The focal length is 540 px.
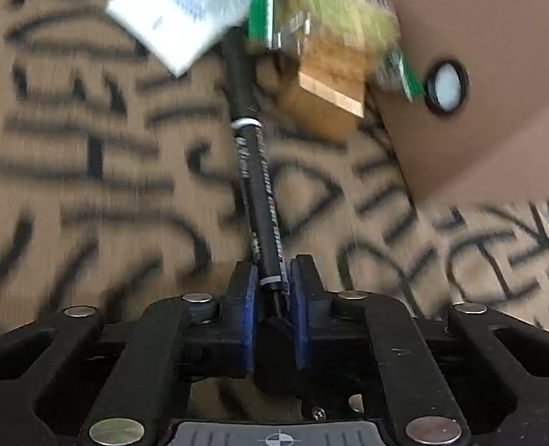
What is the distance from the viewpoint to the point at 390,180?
0.781 ft

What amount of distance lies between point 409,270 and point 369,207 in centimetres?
3.1

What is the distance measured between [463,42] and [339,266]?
0.350ft

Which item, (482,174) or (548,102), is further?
(482,174)

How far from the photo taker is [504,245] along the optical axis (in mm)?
252

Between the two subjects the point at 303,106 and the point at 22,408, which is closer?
the point at 22,408

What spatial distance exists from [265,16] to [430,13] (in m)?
0.079

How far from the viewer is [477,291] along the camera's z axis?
22.5 cm

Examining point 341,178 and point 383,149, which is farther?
point 383,149

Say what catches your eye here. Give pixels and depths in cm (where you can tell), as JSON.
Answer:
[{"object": "black pen", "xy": [253, 153]}, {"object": "open cardboard box", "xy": [491, 16], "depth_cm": 19.3}]

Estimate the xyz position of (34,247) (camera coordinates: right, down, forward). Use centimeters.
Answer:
(-7.1, 0.9, 15.0)

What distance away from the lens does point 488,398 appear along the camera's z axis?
3.09 inches

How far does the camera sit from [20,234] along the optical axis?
14.9 centimetres

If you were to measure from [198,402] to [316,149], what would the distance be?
0.120 metres

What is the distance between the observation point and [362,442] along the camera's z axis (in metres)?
0.063

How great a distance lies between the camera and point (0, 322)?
0.135m

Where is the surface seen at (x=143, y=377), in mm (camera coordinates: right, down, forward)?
(-19, 23, 77)

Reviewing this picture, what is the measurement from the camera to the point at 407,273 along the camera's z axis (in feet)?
0.697
